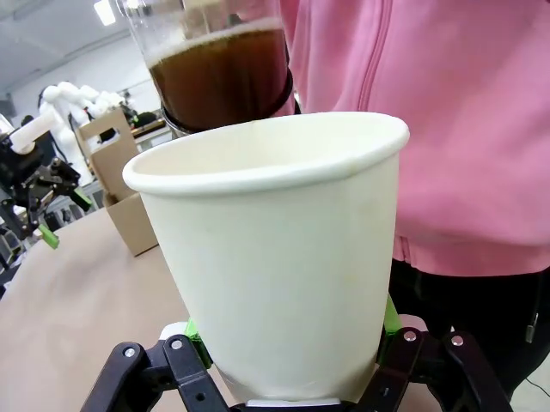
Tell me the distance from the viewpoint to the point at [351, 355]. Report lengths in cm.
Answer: 8.5
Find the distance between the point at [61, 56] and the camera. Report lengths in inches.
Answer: 164.0
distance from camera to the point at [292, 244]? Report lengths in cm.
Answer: 6.2
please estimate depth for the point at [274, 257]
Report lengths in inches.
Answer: 2.5
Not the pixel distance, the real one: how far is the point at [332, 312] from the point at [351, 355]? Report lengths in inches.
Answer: 0.9
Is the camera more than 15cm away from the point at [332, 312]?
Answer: no
